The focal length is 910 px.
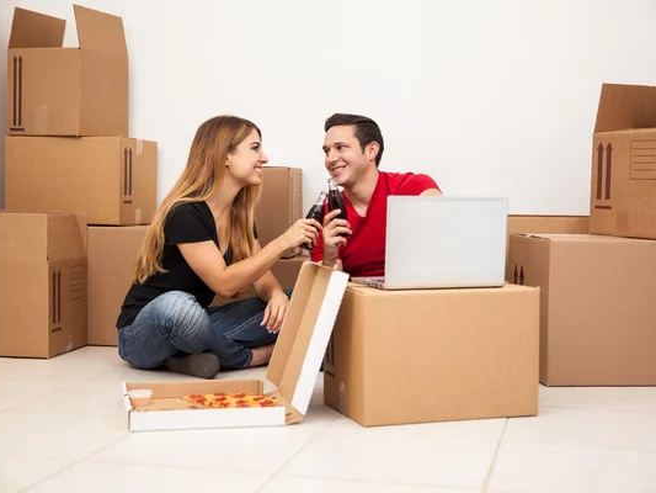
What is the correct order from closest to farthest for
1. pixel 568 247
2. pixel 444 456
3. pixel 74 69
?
pixel 444 456 → pixel 568 247 → pixel 74 69

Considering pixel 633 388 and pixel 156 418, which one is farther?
pixel 633 388

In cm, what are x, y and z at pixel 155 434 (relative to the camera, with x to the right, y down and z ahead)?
(-39, 42, 205)

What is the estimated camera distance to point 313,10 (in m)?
3.56

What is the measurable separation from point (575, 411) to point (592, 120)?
1410mm

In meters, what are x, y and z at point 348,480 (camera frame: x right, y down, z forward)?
(0.04, 0.44, 1.73)

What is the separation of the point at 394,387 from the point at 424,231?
38cm

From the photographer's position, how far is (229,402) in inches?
86.1

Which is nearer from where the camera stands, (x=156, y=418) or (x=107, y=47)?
(x=156, y=418)

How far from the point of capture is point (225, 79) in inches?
143

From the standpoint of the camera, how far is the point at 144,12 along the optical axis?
3695 mm

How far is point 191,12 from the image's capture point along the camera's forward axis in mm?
3668

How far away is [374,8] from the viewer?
3.50 m

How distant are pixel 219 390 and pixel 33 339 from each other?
37.7 inches

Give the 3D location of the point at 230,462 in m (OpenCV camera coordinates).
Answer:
(-0.20, 0.43, 1.83)

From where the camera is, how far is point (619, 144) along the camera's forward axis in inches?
108

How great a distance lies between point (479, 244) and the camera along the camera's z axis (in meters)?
2.21

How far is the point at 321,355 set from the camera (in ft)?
6.97

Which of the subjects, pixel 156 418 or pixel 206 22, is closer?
pixel 156 418

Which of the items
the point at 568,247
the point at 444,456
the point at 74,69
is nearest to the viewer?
the point at 444,456

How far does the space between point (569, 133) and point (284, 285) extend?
1.20 m

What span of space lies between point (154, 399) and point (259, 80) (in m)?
1.71

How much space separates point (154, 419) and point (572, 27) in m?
2.19
